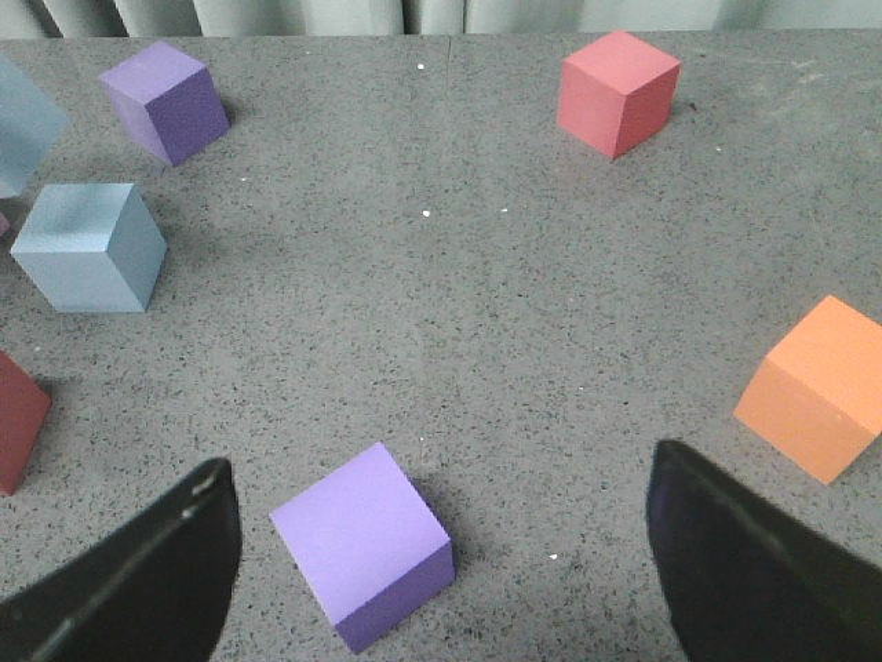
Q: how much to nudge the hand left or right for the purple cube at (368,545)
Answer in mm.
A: Maybe 34 millimeters to the left.
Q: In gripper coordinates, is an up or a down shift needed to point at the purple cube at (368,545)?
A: The gripper should go down.
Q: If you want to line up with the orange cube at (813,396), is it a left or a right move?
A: For the orange cube at (813,396), it's right.
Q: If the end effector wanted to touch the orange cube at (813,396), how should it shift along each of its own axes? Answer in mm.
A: It's 181 millimeters to the right, 84 millimeters down and 205 millimeters forward in the gripper's frame.
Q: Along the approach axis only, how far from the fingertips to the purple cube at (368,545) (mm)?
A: Estimated 147 millimeters.
